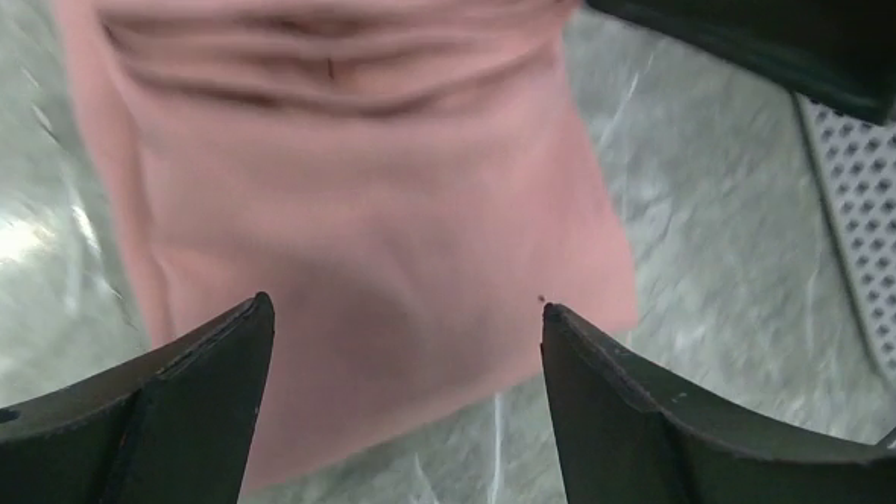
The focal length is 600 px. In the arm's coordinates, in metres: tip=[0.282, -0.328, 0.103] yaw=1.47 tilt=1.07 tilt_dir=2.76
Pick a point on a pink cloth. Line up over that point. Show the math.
Pink cloth: pixel (328, 119)
Going straight down, the gripper lands at: (330, 314)
Gap right in the image: about -0.007 m
Gap up in the image: about 0.065 m
Image right, in the arm's axes = (cos(yaw), sin(yaw)) = (cos(1.47), sin(1.47)) = (0.101, 0.995)
Image up, in the arm's axes = (-sin(yaw), cos(yaw)) = (-0.995, 0.101)
Move = gap right * image right + gap up * image up = -0.007 * (0.101, 0.995) + 0.065 * (-0.995, 0.101) = (-0.065, 0.000) m
Goal = tip + move = (0.282, -0.328) + (-0.065, 0.000) = (0.217, -0.328) m
Distance to move = sqrt((-0.065)^2 + 0.000^2) = 0.065 m
Lined up before the move (within 0.02 m)? 0.065 >= 0.02, so no
